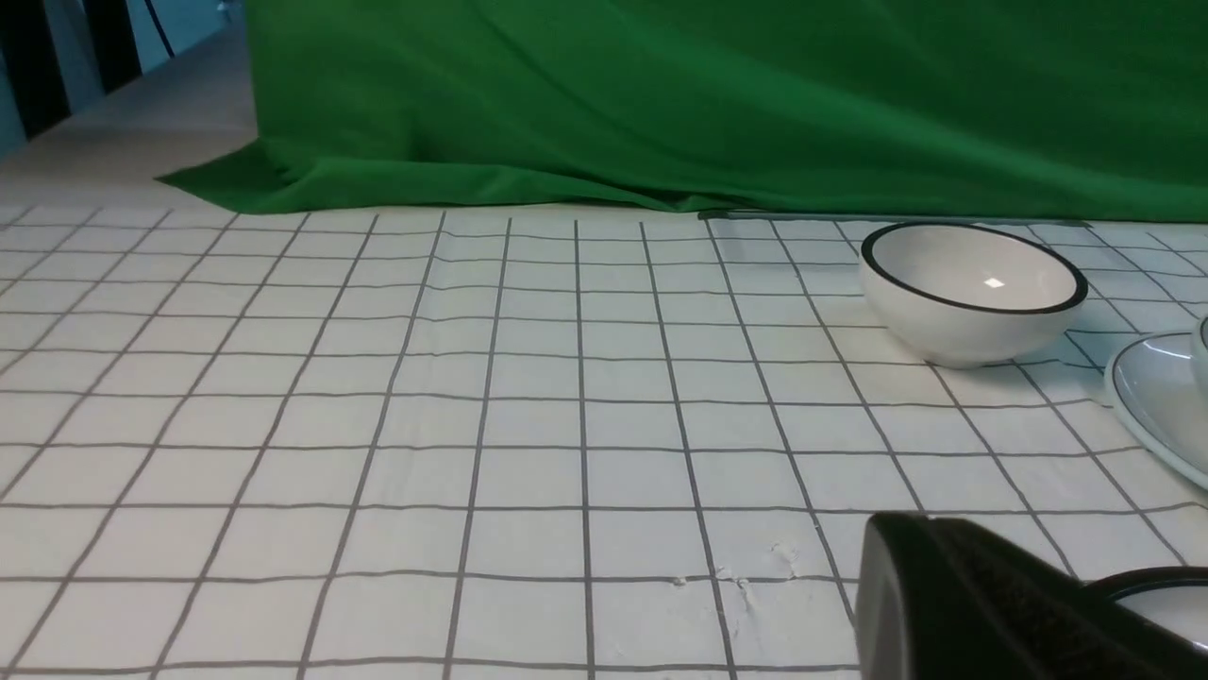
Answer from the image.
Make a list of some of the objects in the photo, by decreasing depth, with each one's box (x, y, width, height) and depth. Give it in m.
green cloth: [164, 0, 1044, 221], 0.625 m
white bowl: [861, 222, 227, 145], 0.488 m
white plate: [1104, 332, 104, 157], 0.434 m

